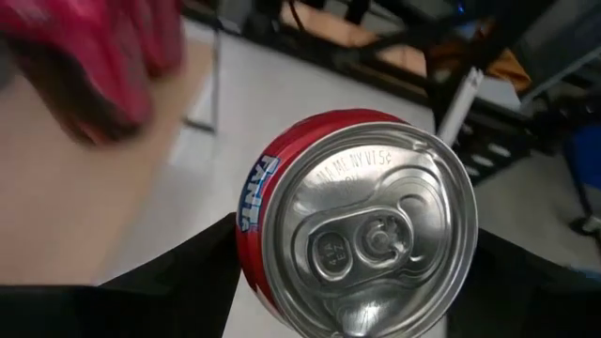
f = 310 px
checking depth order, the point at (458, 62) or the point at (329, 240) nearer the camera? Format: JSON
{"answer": "point at (329, 240)"}
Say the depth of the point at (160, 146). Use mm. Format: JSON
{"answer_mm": 239}
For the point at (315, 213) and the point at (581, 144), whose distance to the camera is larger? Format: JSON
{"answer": "point at (581, 144)"}
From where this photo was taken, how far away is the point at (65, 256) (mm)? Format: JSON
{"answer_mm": 186}
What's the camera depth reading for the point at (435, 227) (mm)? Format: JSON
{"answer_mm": 74}
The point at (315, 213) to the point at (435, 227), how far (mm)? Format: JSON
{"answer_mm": 30}
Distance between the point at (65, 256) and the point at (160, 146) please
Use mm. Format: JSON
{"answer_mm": 96}
